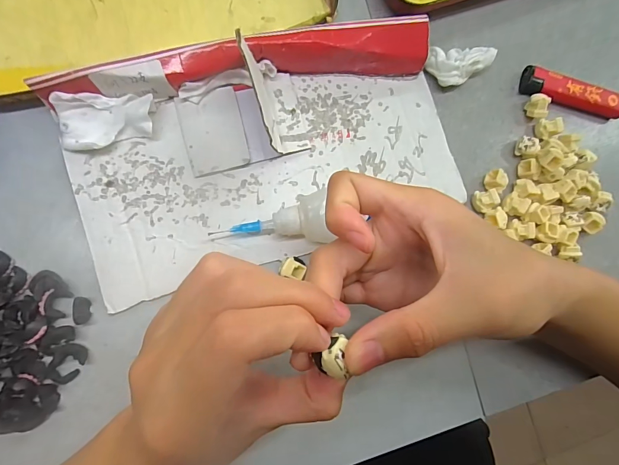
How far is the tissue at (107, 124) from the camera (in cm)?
21.0
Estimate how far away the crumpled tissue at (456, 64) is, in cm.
24.8
